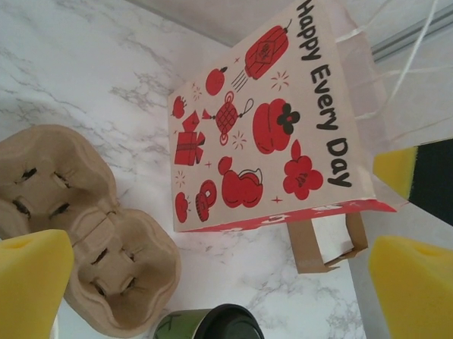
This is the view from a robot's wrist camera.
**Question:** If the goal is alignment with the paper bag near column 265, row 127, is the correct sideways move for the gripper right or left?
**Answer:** Right

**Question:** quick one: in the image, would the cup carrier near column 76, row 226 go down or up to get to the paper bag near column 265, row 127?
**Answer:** Up

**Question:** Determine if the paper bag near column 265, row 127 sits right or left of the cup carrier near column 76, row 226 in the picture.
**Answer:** Right

